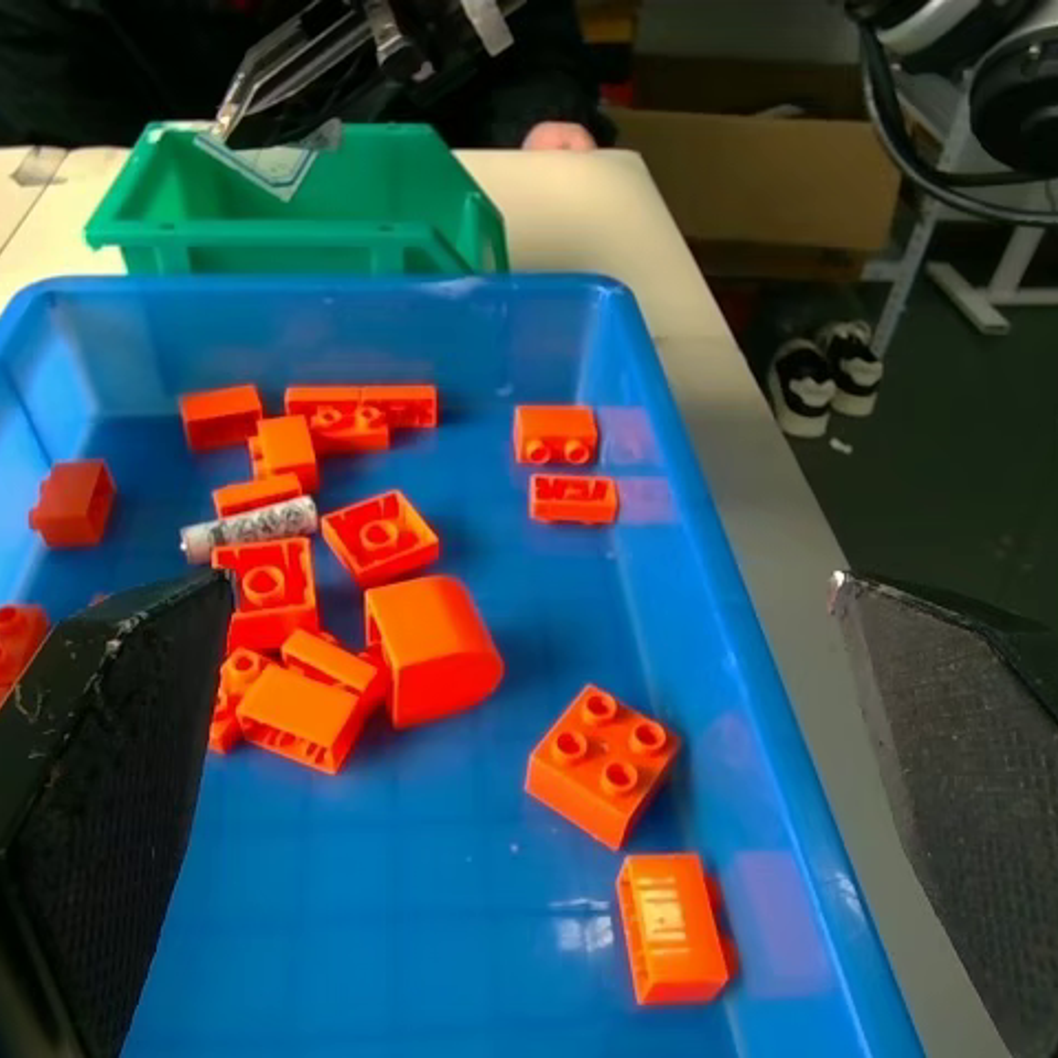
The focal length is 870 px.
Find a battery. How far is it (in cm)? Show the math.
Location: (250, 525)
Edge pixels: (181, 548), (315, 512)
Size in the image = √((315 − 181)² + (548 − 512)²) = 139 px
Physical size ≈ 4.5 cm
Distance from the camera = focal length × physical size / size in the image = 870 × 4.5 / 139 = 28.2 cm
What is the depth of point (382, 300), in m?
0.331
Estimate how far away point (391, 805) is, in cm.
23.2
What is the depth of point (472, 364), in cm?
35.0
